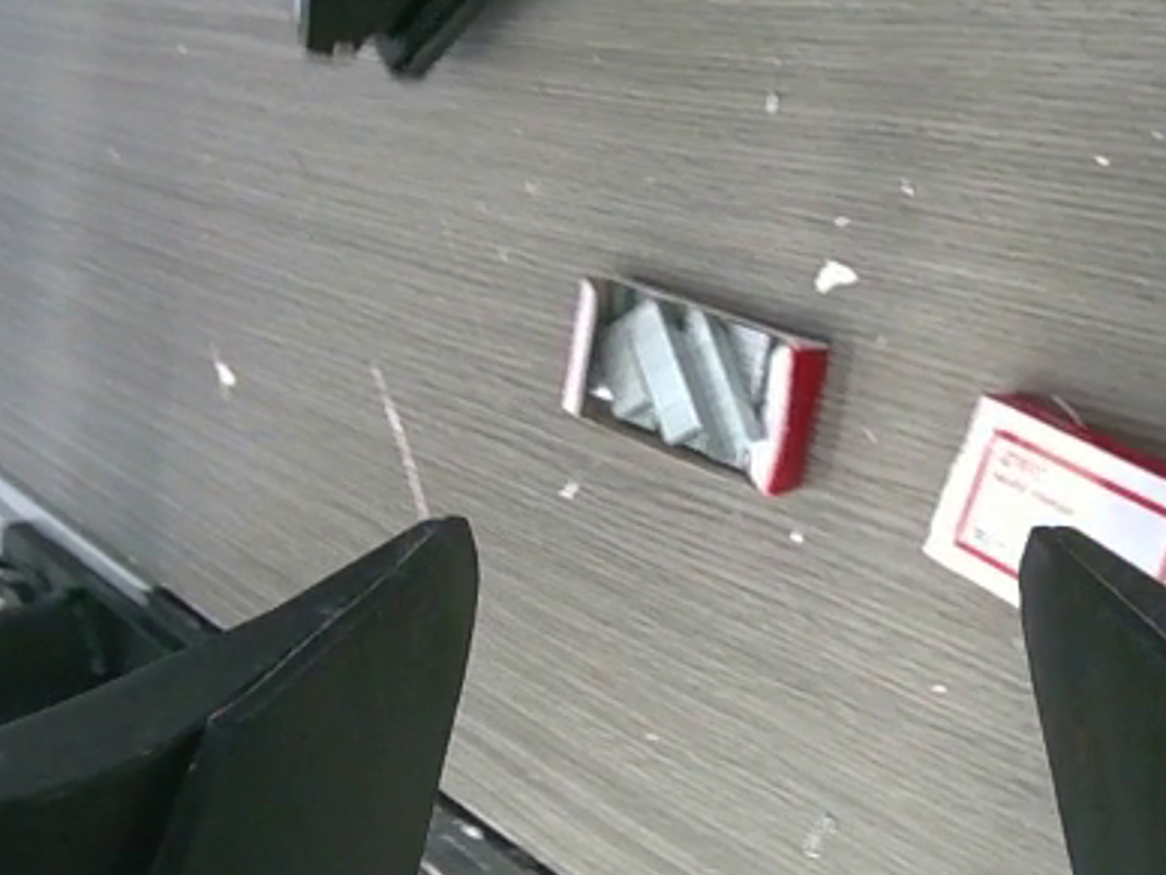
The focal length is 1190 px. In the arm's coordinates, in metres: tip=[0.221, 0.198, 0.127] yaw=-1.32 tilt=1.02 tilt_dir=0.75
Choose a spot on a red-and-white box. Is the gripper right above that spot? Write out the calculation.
Red-and-white box: at (1029, 470)
Spot straight below the gripper: (1071, 488)
Gap right in the picture ≈ -0.008 m
Gap up in the picture ≈ 0.003 m
Picture right, in the arm's axes = (cos(yaw), sin(yaw)) = (cos(-1.32), sin(-1.32)) = (0.248, -0.969)
Picture up, in the arm's axes = (-sin(yaw), cos(yaw)) = (0.969, 0.248)
Move = gap right × picture right + gap up × picture up = -0.008 × (0.248, -0.969) + 0.003 × (0.969, 0.248) = (0.001, 0.008) m
Goal = tip + move = (0.221, 0.198) + (0.001, 0.008) = (0.222, 0.206) m
Distance to move = √(0.001² + 0.008²) = 0.008 m
Lined up (within 0.02 m)? 0.008 < 0.02, so yes
